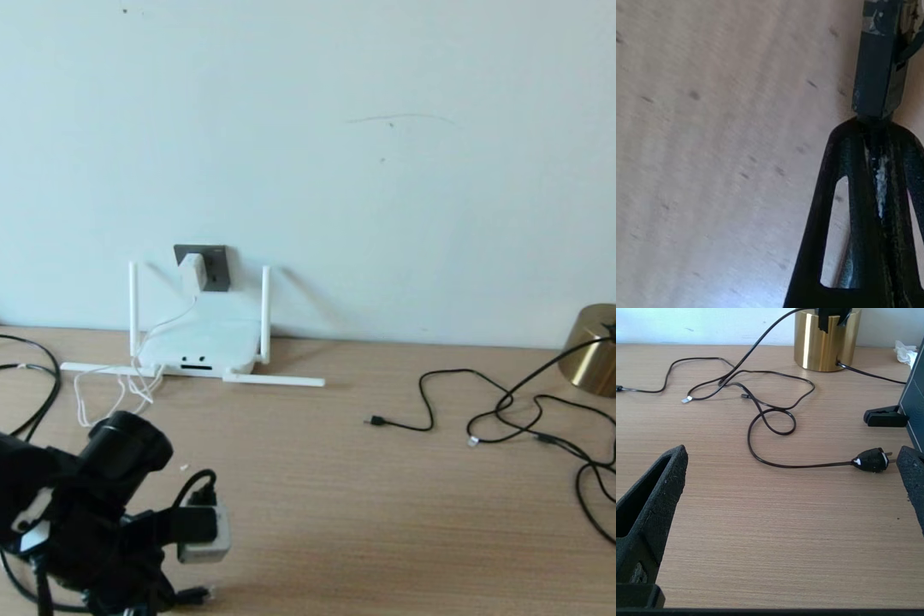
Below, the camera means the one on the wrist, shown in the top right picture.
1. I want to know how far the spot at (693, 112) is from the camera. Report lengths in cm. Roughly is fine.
Approx. 13 centimetres
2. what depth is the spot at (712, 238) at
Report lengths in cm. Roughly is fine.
Approx. 15 centimetres
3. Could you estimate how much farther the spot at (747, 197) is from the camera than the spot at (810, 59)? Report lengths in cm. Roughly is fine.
Approx. 2 centimetres
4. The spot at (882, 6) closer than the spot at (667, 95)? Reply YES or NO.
YES
